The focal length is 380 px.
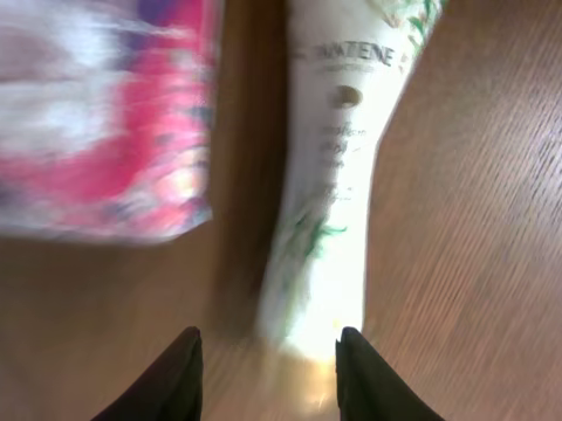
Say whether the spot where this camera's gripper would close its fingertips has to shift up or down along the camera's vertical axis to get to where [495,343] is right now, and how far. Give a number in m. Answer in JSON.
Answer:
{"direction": "down", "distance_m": 0.032}

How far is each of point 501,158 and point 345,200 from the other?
0.284ft

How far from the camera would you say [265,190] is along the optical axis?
0.18 m

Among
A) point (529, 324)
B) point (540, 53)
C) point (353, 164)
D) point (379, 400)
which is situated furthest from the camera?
point (529, 324)

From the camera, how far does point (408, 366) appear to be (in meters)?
0.20

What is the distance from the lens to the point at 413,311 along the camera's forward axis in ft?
0.63

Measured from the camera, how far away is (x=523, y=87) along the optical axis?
0.558ft

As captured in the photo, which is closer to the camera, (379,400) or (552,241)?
(379,400)

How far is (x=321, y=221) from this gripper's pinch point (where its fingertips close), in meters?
0.06

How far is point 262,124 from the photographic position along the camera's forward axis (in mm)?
176

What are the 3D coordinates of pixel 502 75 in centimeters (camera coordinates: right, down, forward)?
(9.7, -5.9, 17.0)

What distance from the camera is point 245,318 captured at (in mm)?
196

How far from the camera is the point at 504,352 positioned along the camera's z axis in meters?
0.20

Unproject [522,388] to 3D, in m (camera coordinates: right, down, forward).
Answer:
(0.124, 0.092, 0.200)

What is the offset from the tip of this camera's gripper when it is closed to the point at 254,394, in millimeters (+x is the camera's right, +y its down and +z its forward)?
(-10, 66, 111)

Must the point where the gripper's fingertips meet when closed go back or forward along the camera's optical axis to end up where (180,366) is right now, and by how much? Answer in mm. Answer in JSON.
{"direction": "back", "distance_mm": 23}

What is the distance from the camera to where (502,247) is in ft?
0.60

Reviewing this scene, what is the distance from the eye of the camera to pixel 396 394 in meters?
0.06

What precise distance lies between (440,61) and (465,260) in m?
0.09

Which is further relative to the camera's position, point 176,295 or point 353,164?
point 176,295

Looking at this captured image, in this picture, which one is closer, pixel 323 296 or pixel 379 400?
pixel 379 400

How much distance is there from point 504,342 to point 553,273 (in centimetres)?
4.1

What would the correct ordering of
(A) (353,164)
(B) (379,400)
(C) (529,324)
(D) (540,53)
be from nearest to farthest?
(B) (379,400) < (A) (353,164) < (D) (540,53) < (C) (529,324)

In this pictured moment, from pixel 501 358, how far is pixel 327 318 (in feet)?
0.37

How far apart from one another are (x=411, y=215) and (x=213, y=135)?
0.10 m

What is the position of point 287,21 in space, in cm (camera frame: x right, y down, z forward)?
(0.3, -8.3, 16.6)
